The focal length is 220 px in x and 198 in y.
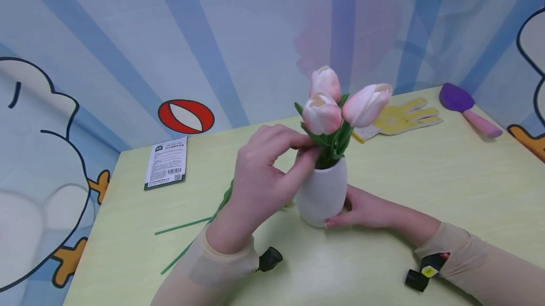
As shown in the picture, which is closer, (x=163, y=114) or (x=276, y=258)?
(x=276, y=258)

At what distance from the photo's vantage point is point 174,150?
0.630 metres

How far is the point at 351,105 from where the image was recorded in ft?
0.667

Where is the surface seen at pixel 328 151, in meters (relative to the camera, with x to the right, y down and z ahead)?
(0.065, -0.002, 0.259)

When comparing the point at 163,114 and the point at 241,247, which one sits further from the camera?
the point at 163,114

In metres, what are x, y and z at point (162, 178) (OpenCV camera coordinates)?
(-0.289, 0.073, 0.574)

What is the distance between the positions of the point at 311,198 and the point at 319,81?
0.175 m

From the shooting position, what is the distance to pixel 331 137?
254 millimetres

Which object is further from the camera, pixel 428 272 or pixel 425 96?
pixel 425 96

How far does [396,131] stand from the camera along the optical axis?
549 millimetres

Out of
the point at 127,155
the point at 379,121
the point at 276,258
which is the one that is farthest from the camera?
the point at 127,155

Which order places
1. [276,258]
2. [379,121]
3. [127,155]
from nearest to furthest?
[276,258] < [379,121] < [127,155]

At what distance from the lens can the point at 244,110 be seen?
61.1 cm

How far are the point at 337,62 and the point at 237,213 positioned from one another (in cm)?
44.4

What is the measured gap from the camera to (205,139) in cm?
64.5

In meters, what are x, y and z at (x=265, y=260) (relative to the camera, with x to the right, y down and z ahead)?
(-0.011, 0.167, 0.308)

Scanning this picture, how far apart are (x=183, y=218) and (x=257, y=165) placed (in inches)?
14.37

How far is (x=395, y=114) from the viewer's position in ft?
1.901

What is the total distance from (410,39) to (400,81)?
4.83 inches

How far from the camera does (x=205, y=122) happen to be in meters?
0.622

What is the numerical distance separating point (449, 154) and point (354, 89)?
0.275 meters

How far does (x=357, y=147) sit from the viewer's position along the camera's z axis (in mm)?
540

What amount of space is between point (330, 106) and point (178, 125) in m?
0.540
